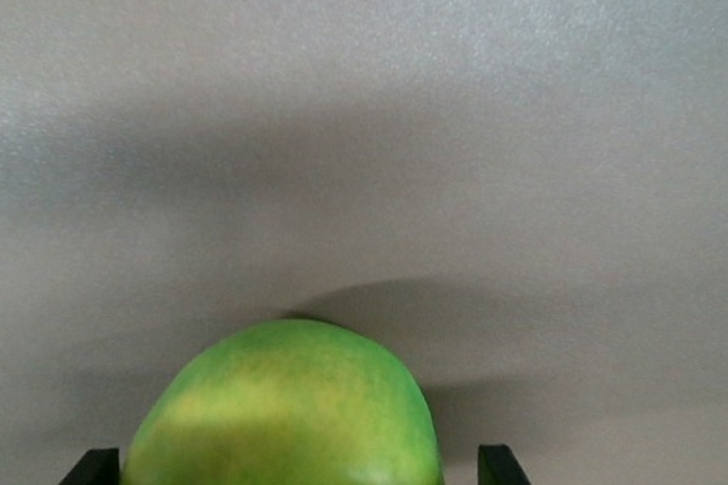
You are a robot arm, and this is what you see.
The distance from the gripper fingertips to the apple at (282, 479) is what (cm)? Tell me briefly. About 4.7 centimetres from the apple at (282, 479).
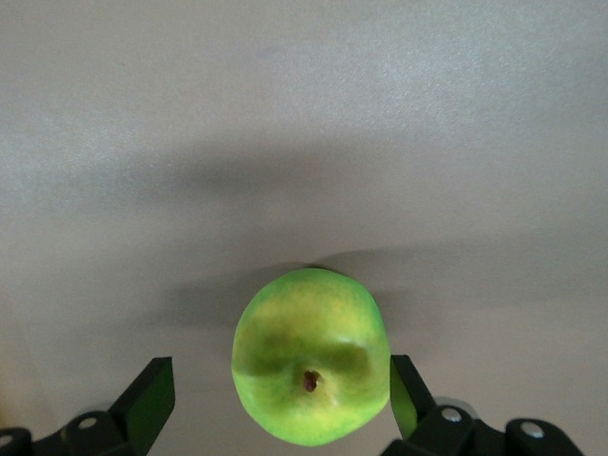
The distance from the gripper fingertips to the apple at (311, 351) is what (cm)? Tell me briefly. About 1.8 centimetres from the apple at (311, 351).
